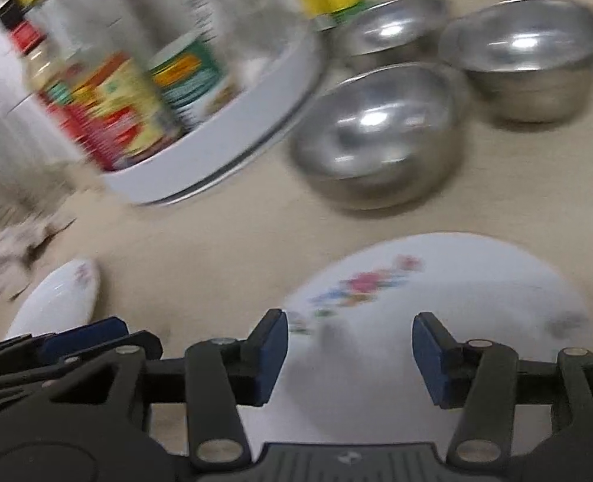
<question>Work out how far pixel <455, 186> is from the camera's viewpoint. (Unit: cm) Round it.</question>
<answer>25</answer>
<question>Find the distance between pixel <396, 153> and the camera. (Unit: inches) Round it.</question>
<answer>11</answer>
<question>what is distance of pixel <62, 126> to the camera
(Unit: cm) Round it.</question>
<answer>38</answer>
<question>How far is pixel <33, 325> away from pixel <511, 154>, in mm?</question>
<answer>468</answer>
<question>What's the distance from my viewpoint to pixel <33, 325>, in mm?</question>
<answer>400</answer>
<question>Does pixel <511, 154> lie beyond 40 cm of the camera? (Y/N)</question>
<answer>N</answer>
